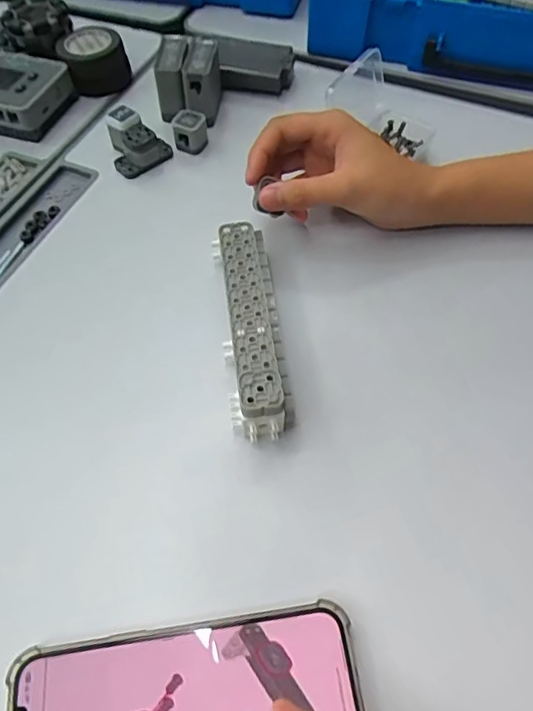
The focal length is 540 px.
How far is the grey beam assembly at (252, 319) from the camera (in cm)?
35.3
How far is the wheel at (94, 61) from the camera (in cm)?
51.4
